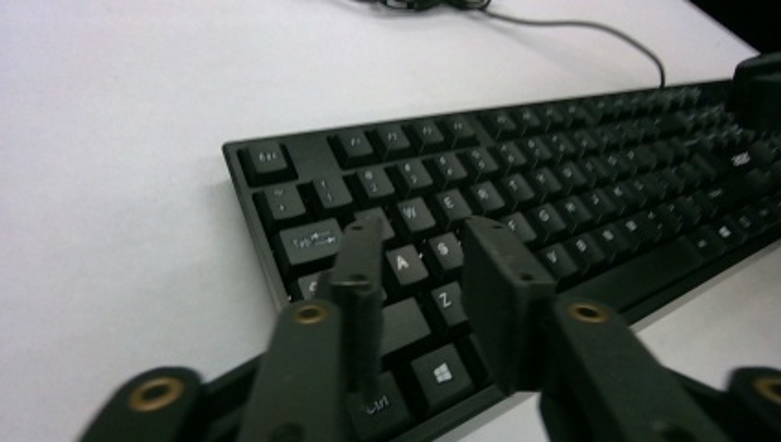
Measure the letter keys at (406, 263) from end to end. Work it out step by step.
Physical size ≈ 1.4 cm
Opposite edges: (399, 248), (415, 282)
Size in pixels = √((415 − 399)² + (282 − 248)²) = 38 px
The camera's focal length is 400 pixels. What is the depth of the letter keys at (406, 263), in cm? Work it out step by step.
Distance from the camera = focal length × physical size ÷ size in pixels = 400 × 1.4 ÷ 38 = 14.7 cm
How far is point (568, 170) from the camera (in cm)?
20.4
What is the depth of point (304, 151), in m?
0.167
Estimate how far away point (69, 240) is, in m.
0.139
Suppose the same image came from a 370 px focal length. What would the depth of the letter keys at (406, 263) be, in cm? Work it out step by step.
Distance from the camera = focal length × physical size ÷ size in pixels = 370 × 1.4 ÷ 38 = 13.6 cm
